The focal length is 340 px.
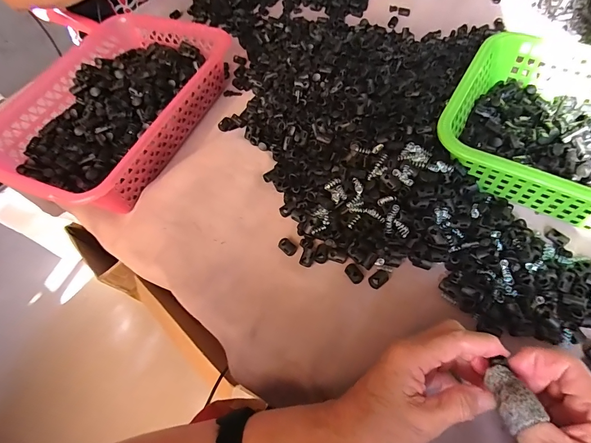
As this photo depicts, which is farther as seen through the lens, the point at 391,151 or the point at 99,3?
the point at 99,3

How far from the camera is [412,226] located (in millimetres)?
339

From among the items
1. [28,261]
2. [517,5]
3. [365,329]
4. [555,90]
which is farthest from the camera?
[28,261]

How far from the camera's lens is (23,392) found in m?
0.995

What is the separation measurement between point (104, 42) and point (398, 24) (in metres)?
0.469

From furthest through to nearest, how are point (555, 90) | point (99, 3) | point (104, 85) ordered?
point (99, 3), point (104, 85), point (555, 90)

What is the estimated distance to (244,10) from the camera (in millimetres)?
628

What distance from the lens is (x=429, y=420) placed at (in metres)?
0.222

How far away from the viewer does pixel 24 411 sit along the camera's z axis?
0.988 metres

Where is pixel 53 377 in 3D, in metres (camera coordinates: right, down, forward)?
(-0.675, 0.440, 1.004)

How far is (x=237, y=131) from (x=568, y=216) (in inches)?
15.76

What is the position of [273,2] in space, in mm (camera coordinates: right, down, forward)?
(-40, -416, 649)

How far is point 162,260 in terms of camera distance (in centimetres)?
38.9

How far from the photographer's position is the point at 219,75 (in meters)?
0.498

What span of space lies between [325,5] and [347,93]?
12.15 inches

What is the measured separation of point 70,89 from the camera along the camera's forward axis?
47.9 centimetres

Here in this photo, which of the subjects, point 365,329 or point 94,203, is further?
point 94,203

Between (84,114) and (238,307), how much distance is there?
336 millimetres

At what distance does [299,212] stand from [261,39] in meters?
0.343

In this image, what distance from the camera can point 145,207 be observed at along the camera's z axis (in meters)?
0.411

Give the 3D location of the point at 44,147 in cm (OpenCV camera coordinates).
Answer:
(-31.1, -9.2, 44.7)

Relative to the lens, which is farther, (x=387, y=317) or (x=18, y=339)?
(x=18, y=339)

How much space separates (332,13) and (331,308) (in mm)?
531
